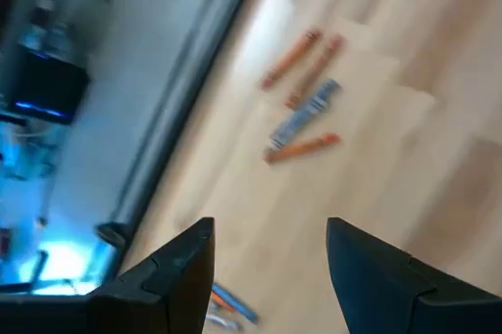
- the crayons at column 302, row 109 lateral side relative to the gripper: Right
- the crayons at column 302, row 109 depth estimate: 345mm
- the crayons at column 302, row 109 vertical alignment error from the tool axis, hand camera: Up: 9mm
